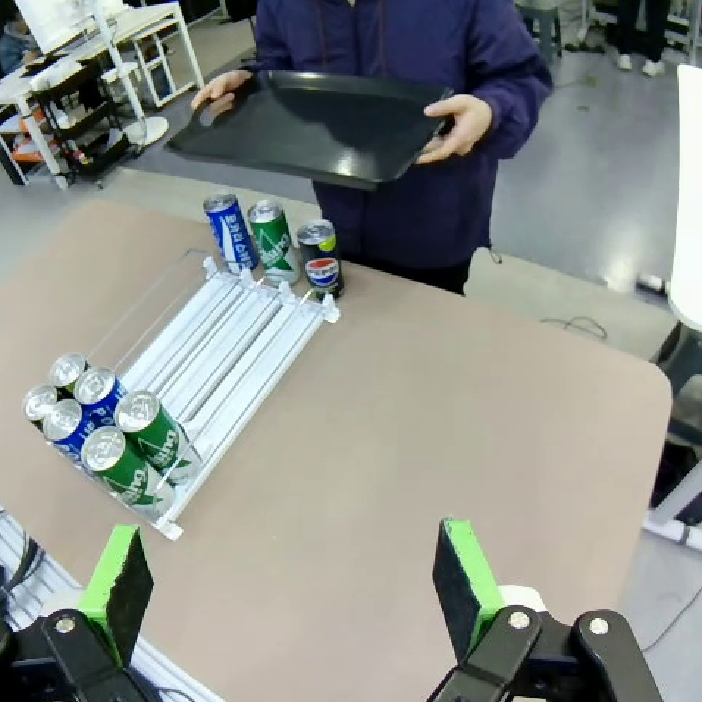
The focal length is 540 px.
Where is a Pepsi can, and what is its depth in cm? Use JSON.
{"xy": [317, 238], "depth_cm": 68.6}
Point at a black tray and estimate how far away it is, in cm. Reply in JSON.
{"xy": [347, 131], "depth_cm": 62.3}
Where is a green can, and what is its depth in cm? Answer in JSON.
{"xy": [141, 414], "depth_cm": 53.4}
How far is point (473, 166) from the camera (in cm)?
74.0
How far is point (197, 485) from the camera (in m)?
0.630
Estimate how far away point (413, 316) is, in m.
0.723
